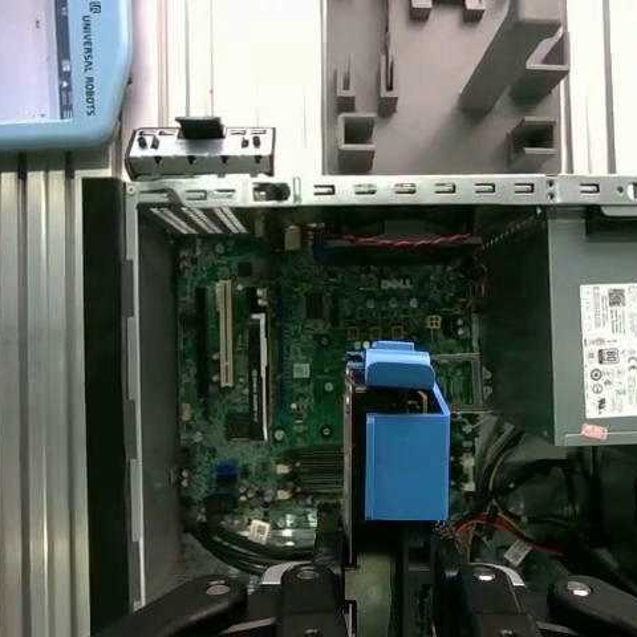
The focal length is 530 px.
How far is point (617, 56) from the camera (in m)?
0.473
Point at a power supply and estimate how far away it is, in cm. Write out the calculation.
Position in the image: (609, 339)
Endpoints: (586, 210), (586, 442)
Span in the image = 442 - 210 = 232 px
True span ≈ 13.5 cm
Depth = focal length * true span / span in the image = 530 * 13.5 / 232 = 30.8 cm
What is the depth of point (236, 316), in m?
0.427
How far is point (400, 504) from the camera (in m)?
0.124
